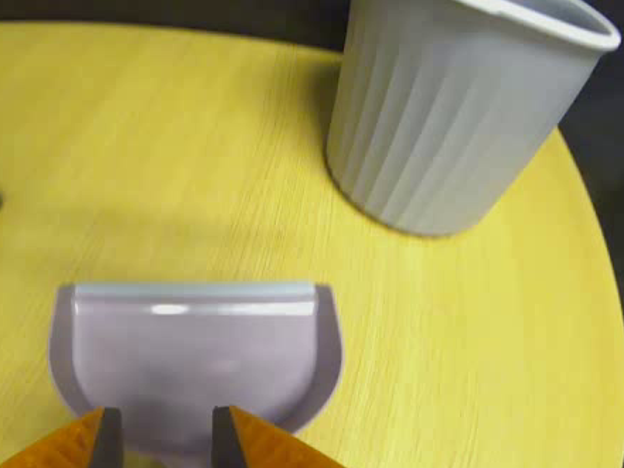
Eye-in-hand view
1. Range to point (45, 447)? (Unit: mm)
102 mm
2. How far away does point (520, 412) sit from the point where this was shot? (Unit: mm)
305 mm
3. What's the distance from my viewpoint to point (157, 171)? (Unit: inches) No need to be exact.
15 in
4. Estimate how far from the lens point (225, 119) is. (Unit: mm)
445 mm
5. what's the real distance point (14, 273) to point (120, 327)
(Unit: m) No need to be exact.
0.11 m
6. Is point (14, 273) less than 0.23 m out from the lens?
no
